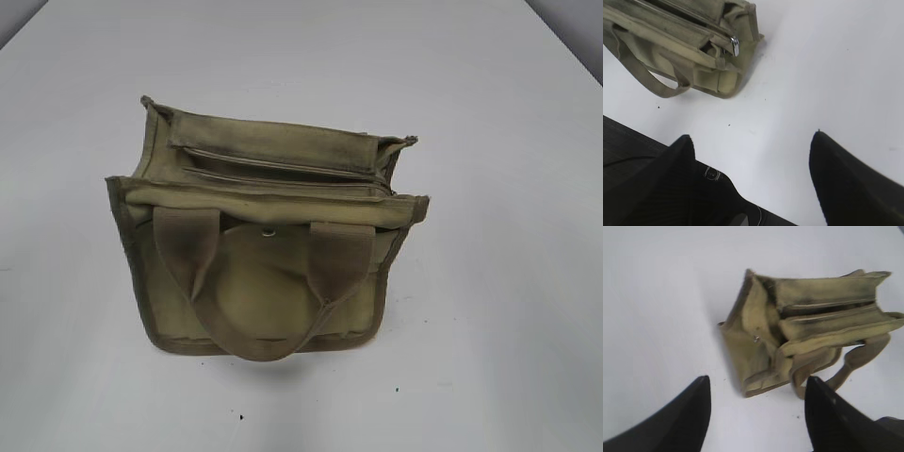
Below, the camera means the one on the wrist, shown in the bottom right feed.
### Depth to the bare white table at 660,311, please. Report lengths in centimetres. Answer in a sentence.
Its depth is about 43.5 cm.

### Which of point 871,365 and point 622,389 is at the greater distance from the camera? Answer in a sentence.
The farther one is point 871,365.

### Is point 764,389 farther from the camera than point 852,238?
no

### What depth does the camera see point 893,297 at (centimetres)? Tell me briefly.
Roughly 60.2 cm from the viewpoint.

